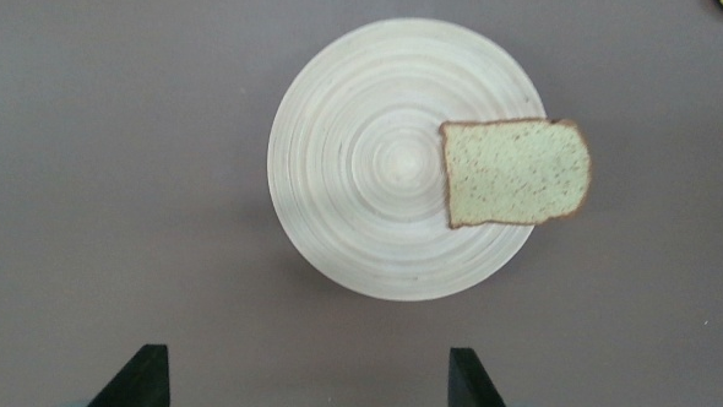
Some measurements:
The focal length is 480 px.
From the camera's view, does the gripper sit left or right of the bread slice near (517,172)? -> left
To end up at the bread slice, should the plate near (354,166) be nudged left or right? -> right
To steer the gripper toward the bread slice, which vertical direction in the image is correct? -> up
